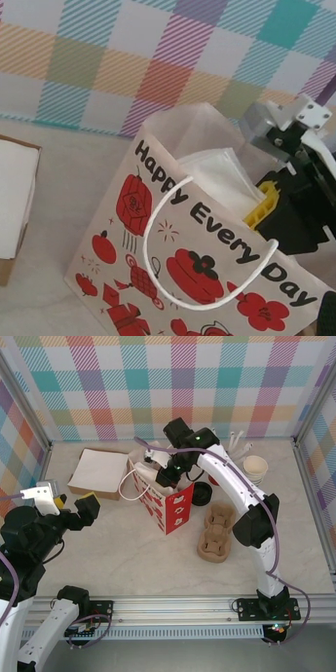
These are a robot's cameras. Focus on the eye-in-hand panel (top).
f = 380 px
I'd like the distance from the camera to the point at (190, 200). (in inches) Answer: 12.2
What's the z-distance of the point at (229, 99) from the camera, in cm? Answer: 81.3
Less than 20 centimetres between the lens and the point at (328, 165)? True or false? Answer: False.
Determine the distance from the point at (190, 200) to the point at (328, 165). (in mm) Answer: 105
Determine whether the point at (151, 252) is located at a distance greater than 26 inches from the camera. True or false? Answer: False.
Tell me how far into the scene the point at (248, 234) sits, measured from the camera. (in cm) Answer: 29.5
